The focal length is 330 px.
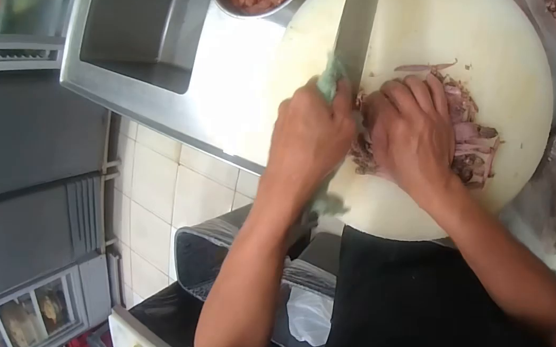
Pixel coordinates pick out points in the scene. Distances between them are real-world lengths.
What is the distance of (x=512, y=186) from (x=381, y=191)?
0.549 feet

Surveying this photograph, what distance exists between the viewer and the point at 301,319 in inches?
41.93

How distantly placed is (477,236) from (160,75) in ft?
3.437

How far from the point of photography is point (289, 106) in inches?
11.89

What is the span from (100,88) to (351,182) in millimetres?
669

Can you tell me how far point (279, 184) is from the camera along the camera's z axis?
0.290 meters

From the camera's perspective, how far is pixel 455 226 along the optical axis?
0.976 feet

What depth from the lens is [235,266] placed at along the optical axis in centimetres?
30.2

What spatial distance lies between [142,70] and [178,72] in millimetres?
153

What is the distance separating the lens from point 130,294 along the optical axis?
6.874 ft

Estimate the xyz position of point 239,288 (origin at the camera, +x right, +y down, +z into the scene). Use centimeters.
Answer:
(-3.9, 10.8, 29.5)

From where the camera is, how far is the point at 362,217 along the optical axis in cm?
41.1

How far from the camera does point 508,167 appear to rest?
1.039 ft

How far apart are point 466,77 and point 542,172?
6.45 inches

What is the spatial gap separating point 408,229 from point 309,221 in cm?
14.5

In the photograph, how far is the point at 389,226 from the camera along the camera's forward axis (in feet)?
1.310

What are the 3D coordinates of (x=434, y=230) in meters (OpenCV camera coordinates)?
(0.196, 0.076, 0.376)

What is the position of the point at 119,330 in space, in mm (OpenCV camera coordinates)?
(-538, 507, 883)
